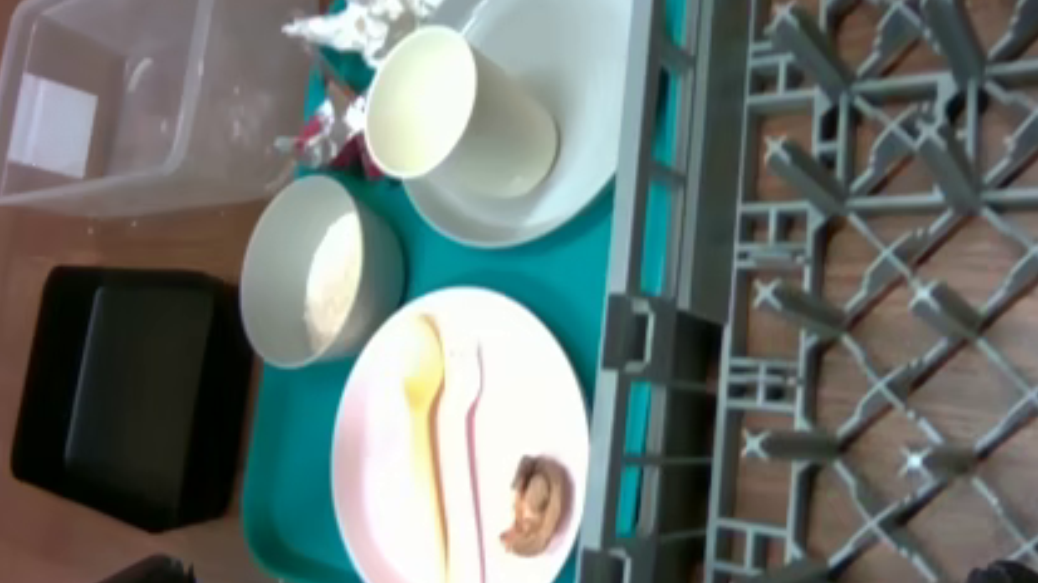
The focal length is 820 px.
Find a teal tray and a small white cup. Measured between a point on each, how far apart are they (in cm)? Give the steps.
Teal tray: at (549, 272), depth ≈ 45.3 cm
Small white cup: at (461, 126), depth ≈ 38.8 cm
Difference in the image plane ≈ 7.8 cm
Depth difference = 45.3 - 38.8 = 6.5 cm
Distance = √(difference in the image plane² + depth difference²) = √(7.8² + 6.5²) = 10.2 cm
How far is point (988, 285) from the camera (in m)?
0.32
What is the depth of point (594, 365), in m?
0.43
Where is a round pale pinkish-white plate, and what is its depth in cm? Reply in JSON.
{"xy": [531, 403], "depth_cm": 44.0}
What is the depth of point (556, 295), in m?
0.45
